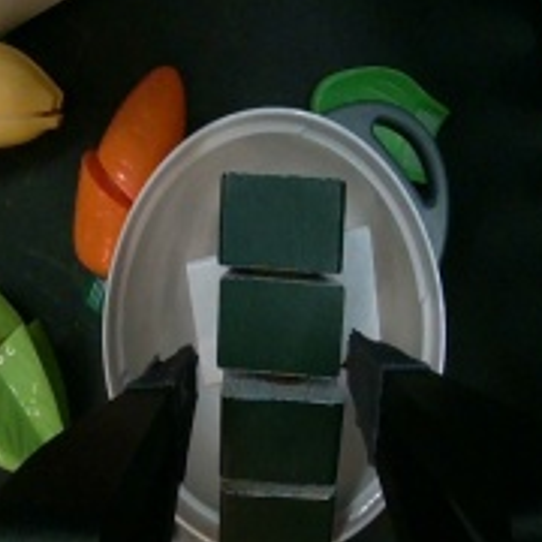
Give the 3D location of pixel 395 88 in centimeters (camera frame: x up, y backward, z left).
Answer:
(5.9, -21.0, -5.4)

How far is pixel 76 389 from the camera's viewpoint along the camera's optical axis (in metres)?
0.22

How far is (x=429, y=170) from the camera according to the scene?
20.0 cm

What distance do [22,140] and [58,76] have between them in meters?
0.03

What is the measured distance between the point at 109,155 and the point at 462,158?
0.15 metres

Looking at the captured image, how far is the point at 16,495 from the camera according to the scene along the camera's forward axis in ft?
0.24

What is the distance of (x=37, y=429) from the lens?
0.20 meters

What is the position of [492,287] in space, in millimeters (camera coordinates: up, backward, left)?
(-6, -211, -97)

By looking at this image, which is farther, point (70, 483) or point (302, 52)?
point (302, 52)

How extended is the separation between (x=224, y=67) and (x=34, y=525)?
0.18 metres

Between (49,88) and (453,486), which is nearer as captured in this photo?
(453,486)

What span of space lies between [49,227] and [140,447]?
16.1cm

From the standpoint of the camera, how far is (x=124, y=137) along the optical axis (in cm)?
19.4

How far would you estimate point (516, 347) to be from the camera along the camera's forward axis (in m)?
0.21

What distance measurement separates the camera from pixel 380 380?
0.386 ft

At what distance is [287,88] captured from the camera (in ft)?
0.71

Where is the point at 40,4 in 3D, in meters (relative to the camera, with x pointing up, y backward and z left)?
(0.090, -0.212, 0.104)

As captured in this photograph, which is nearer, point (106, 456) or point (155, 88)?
point (106, 456)

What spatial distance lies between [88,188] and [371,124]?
0.392 ft

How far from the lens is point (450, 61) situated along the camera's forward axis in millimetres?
213

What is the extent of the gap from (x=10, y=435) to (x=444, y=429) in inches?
7.25
